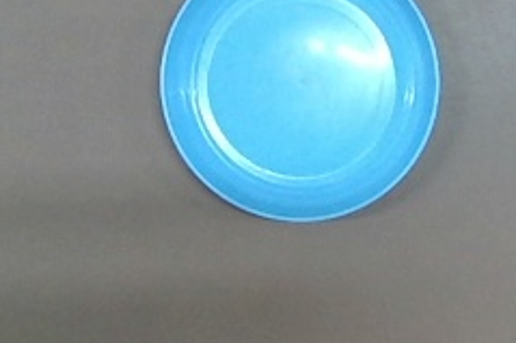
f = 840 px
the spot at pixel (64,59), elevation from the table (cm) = 0.0
